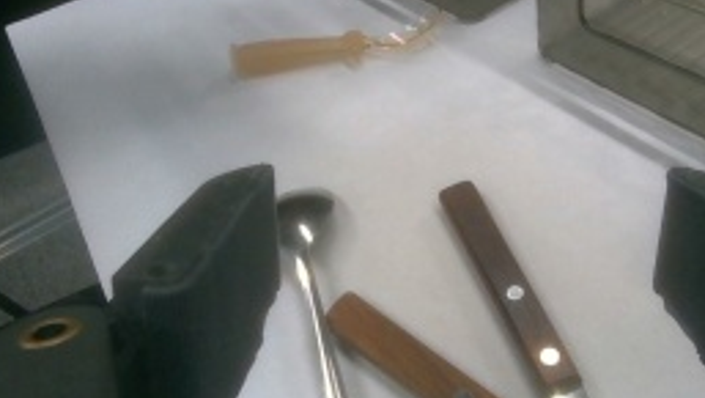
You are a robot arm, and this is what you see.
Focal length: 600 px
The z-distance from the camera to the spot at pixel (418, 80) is 325 mm.
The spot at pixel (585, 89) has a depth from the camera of 289 mm.
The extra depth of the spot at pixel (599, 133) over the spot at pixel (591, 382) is 75 mm.
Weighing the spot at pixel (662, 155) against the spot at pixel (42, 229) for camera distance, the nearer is the spot at pixel (662, 155).
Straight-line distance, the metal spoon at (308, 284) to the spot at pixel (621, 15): 204 mm.
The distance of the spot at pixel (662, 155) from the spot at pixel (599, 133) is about 30 mm.
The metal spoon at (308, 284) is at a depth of 242 mm.
